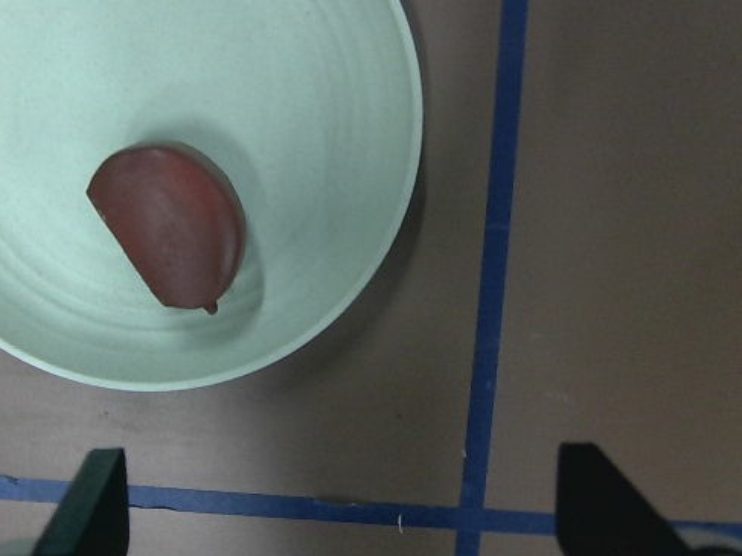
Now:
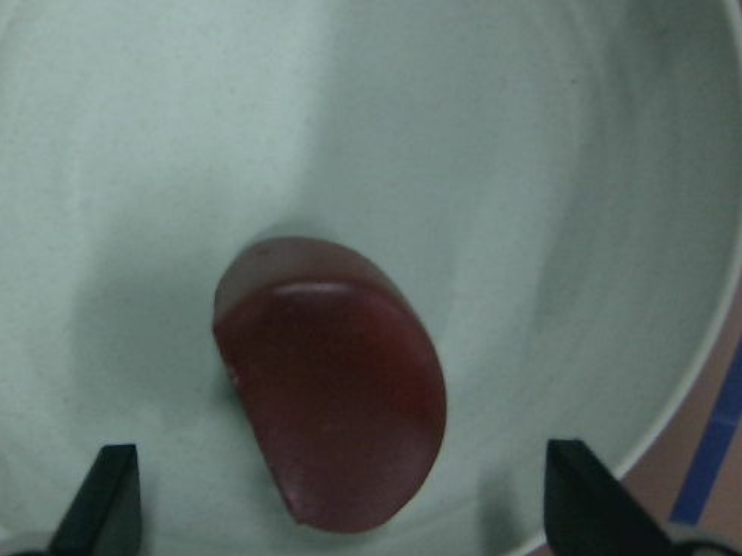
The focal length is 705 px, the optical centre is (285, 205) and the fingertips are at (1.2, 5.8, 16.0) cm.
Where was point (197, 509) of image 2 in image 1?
[129, 330]
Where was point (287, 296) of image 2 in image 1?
[118, 162]
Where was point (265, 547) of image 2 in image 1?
[176, 349]
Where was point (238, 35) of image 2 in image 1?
[92, 30]
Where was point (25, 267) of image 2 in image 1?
[1, 195]
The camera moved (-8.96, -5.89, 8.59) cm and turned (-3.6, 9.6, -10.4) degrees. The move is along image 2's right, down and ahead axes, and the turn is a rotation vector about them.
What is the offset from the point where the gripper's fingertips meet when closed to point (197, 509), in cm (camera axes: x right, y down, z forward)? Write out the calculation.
In image 1: (129, 330)
Lens distortion: small
Corrected for the turn = (129, 330) rotated by (3.6, -9.6, 10.4) degrees = (-16, 248)
Shift in y = 248 − 509 = -261 px
Pixels from centre = 248 − 205 = 43 px
Depth = (focal length × move down − pixels from centre × move ahead) / shift = (705 × (-5.89) − 43 × 8.59) / (-261) = (-4152.45 − 369.37) / (-261) = -4521.82 / (-261) = 17.3 cm
Right of the camera = (x − centre x) × depth / focal length = (197 − 285) × 17.3 / 705 = -2.2 cm
Down from the camera = (y − centre y) × depth / focal length = (509 − 205) × 17.3 / 705 = 7.5 cm
From the fingertips = (right, down, depth) − fingertips = (-2.2, 7.5, 17.3) − (1.2, 5.8, 16.0) = (-3.4, 1.7, 1.3) cm
Between the fingers? maybe
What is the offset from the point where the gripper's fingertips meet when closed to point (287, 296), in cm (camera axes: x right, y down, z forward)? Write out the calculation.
In image 1: (118, 162)
Lens distortion: small
Corrected for the turn = (118, 162) rotated by (3.6, -9.6, 10.4) degrees = (1, 71)
Shift in x = 1 − 287 = -286 px
Pixels from centre = 1 − 285 = -284 px
Depth = (focal length × move right − pixels from centre × move ahead) / shift = (705 × (-8.96) − (-284) × 8.59) / (-286) = (-6316.8 − (-2439.56)) / (-286) = -3877.24 / (-286) = 13.6 cm
Right of the camera = (x − centre x) × depth / focal length = (287 − 285) × 13.6 / 705 = 0.0 cm
Down from the camera = (y − centre y) × depth / focal length = (296 − 205) × 13.6 / 705 = 1.8 cm
From the fingertips = (right, down, depth) − fingertips = (0.0, 1.8, 13.6) − (1.2, 5.8, 16.0) = (-1.2, -4.0, -2.4) cm
Between the fingers? no
